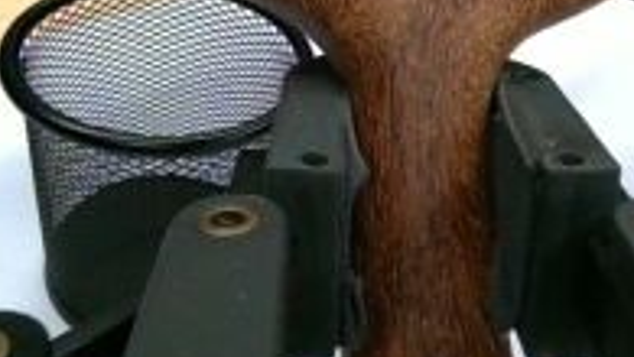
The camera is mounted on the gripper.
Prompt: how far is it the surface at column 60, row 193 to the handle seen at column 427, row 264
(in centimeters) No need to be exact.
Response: ~15 cm

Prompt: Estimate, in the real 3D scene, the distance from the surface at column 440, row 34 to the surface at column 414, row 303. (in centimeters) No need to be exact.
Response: ~3 cm

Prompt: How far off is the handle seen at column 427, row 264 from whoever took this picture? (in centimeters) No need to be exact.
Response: ~8 cm

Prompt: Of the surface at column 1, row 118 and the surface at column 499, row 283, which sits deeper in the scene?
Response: the surface at column 1, row 118

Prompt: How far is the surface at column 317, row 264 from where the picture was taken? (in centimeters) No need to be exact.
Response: ~8 cm

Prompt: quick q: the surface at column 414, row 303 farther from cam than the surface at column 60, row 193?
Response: no

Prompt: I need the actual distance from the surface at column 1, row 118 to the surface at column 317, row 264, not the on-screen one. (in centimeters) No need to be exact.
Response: ~28 cm

